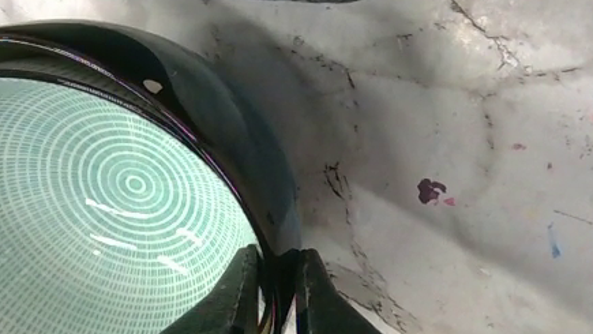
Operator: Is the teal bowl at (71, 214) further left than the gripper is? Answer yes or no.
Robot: yes
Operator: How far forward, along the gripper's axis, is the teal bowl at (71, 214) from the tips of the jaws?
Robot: 1.4 in or so.
